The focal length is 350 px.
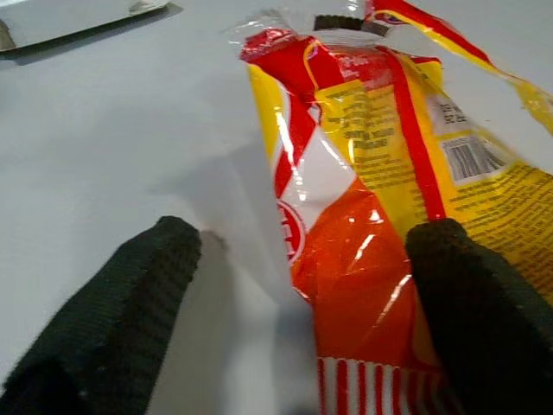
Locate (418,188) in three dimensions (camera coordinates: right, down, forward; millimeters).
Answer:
(42, -4, 102)

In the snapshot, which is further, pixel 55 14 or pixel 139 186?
pixel 55 14

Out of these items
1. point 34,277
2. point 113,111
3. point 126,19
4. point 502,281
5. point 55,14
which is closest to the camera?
point 502,281

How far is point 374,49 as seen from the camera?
116mm

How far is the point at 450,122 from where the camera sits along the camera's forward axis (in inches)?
4.39

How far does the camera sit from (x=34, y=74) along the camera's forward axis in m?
0.181

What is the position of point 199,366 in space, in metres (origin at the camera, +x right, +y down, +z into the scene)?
(-0.020, 0.042, 0.089)

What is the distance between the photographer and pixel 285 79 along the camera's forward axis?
105mm

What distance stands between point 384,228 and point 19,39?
21.1 centimetres

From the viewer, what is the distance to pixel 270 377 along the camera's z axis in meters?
0.088

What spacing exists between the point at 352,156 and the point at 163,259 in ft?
0.192

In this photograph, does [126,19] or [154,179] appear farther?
[126,19]

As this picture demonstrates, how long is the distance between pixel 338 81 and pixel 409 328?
0.239 ft

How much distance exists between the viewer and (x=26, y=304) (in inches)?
3.83

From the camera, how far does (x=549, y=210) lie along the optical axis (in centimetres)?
9.7

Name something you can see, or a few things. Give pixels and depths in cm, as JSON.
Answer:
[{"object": "snack wrapper", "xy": [380, 172], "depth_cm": 10.1}]

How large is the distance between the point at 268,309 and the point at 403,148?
0.063 meters

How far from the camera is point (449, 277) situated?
0.079 metres
